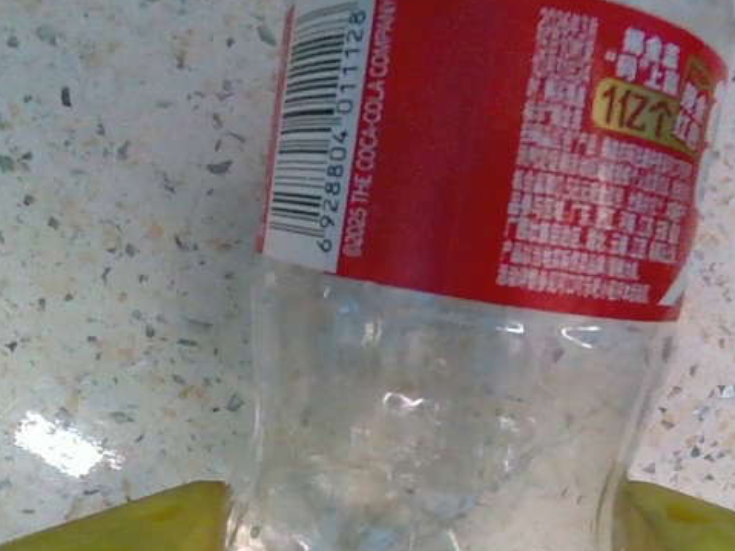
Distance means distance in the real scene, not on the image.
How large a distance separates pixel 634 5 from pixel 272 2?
7.1cm

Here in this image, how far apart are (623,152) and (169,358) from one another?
90 mm

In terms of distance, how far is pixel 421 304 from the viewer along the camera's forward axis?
2.49 inches

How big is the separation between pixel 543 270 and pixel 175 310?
78mm

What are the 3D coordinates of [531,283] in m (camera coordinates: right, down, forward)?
(0.017, 0.001, 0.060)

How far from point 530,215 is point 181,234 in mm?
75

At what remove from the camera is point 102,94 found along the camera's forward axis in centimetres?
11.1

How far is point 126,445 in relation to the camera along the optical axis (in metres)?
0.117

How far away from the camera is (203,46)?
0.367 ft

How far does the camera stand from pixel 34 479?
115 mm

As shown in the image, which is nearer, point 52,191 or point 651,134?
point 651,134

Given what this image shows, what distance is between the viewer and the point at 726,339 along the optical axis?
0.130 metres

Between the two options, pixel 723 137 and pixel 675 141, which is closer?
pixel 675 141

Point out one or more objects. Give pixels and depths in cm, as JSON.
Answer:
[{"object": "speckled table", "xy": [74, 161], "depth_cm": 11.1}]

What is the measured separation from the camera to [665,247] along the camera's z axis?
64mm

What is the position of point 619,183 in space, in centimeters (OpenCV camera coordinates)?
(2.6, -1.0, 6.1)

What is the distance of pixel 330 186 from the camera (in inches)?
2.60
